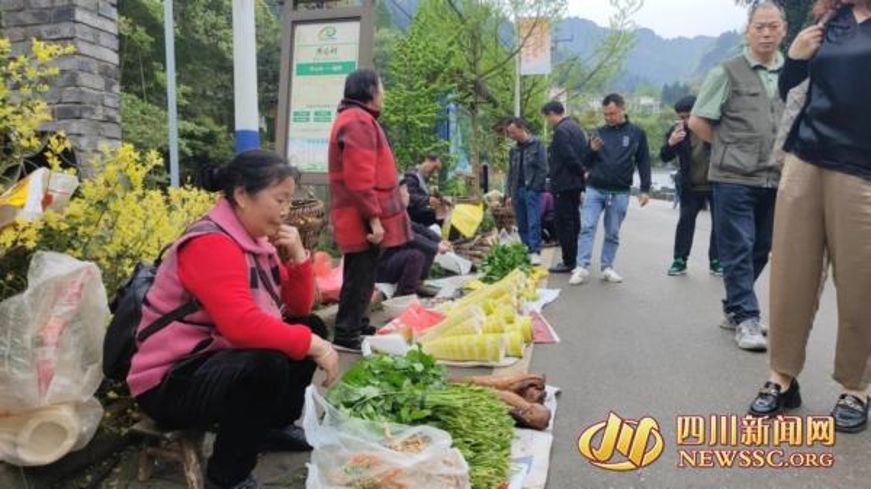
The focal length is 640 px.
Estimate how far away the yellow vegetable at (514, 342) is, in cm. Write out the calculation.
Opposite edges: (515, 330), (515, 357)
Real span: about 17.9 cm
Span in the image = 357 - 330 = 27 px
Depth = focal length * real span / span in the image = 640 * 17.9 / 27 = 424.3 cm
